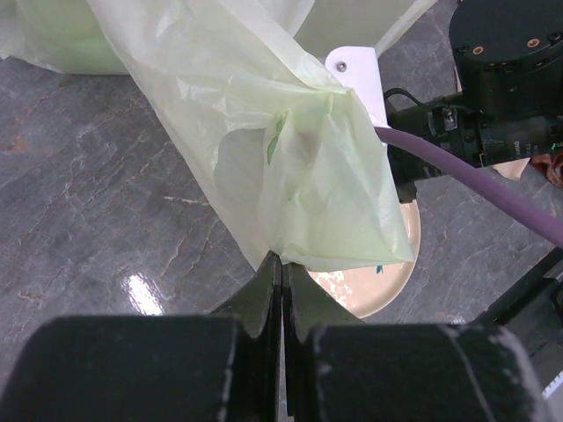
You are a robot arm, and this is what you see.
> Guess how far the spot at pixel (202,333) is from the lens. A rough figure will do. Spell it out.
thirty-three millimetres
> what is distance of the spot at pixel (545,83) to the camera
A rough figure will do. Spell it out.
one hundred seventy-one millimetres
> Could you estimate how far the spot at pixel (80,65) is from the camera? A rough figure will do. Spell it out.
three hundred eighteen millimetres
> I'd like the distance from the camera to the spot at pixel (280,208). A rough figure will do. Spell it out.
one hundred thirty-nine millimetres
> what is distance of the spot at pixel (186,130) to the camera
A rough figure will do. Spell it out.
one hundred sixty-three millimetres
